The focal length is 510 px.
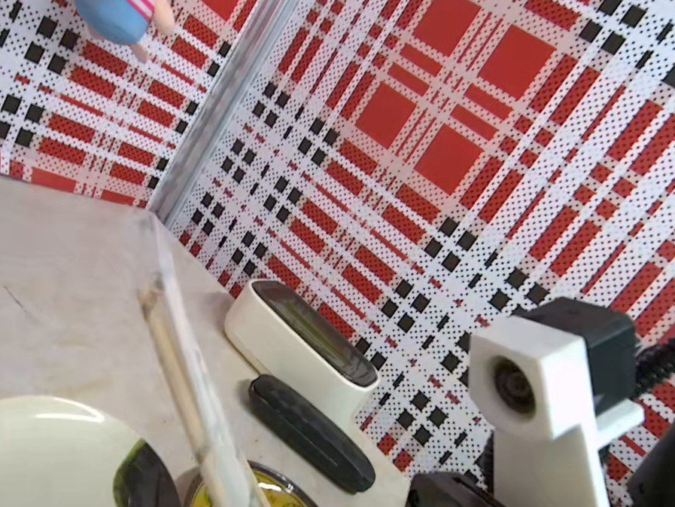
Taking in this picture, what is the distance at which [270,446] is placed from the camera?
19.43 inches

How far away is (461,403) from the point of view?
0.690 metres

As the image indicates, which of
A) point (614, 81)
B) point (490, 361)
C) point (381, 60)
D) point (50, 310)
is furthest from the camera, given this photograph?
point (381, 60)

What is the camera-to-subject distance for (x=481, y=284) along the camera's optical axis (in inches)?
27.28

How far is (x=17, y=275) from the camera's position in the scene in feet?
1.497

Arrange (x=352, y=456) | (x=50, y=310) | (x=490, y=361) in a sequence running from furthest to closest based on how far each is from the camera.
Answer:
(x=352, y=456) > (x=50, y=310) > (x=490, y=361)

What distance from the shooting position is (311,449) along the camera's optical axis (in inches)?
19.89

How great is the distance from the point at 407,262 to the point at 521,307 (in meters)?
0.159

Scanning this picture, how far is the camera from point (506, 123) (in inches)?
27.41

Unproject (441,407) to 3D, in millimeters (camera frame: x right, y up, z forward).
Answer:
(141, -200, 699)

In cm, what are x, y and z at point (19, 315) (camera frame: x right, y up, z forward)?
(-27.1, -5.0, 41.0)

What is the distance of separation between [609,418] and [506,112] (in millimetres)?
583

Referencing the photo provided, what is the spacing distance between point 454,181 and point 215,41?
1.352 feet

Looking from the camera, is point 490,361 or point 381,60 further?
point 381,60

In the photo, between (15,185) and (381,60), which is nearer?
(15,185)

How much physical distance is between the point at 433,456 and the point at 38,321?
0.523 m

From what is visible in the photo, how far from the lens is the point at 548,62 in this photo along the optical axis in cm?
68.4

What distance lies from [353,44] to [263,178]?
0.232m

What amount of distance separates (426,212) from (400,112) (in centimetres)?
14.0

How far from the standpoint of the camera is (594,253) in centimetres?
64.7

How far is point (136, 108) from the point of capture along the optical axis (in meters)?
0.750

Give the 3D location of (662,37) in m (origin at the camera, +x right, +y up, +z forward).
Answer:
(0.376, 0.233, 0.641)
